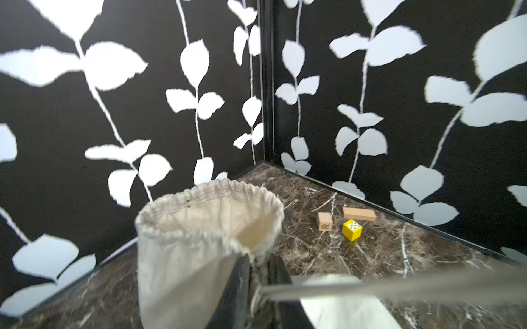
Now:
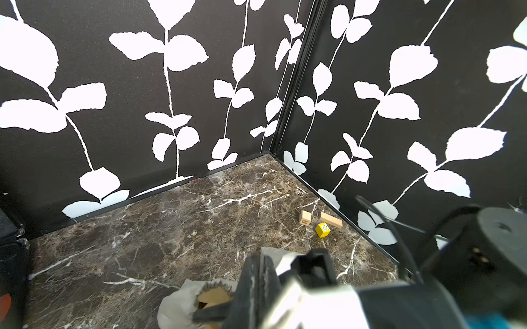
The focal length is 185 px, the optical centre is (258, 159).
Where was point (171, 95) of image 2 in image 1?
[113, 120]
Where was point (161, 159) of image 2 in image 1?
[127, 205]
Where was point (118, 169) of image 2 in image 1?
[68, 231]
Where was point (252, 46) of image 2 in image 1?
[200, 41]
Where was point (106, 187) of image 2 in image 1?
[59, 260]
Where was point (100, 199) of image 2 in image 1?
[55, 278]
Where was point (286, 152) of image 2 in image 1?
[283, 155]
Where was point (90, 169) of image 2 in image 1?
[25, 241]
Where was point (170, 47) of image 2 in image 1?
[89, 61]
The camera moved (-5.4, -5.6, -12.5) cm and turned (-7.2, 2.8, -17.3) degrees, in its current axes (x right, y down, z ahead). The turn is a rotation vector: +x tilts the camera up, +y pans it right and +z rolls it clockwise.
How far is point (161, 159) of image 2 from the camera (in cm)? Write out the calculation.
In image 1: (127, 205)
Lens distortion: small
Corrected for the turn = (127, 205) rotated by (7.2, -2.8, 17.3) degrees = (110, 139)
Disparity in x = 110 - 161 = -51 px
Pixels from centre = 110 - 258 = -148 px
Depth = (focal length * move right - pixels from centre * move ahead) / disparity = (185 * (-5.4) - (-148) * (-12.5)) / (-51) = (-999 - 1850) / (-51) = -2849 / (-51) = 55.9 cm
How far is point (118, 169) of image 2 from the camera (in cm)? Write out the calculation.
In image 1: (68, 231)
Lens distortion: small
Corrected for the turn = (68, 231) rotated by (7.2, -2.8, 17.3) degrees = (43, 147)
Disparity in x = 43 - 118 = -75 px
Pixels from centre = 43 - 258 = -215 px
Depth = (focal length * move right - pixels from centre * move ahead) / disparity = (185 * (-5.4) - (-215) * (-12.5)) / (-75) = (-999 - 2687.5) / (-75) = -3686.5 / (-75) = 49.2 cm
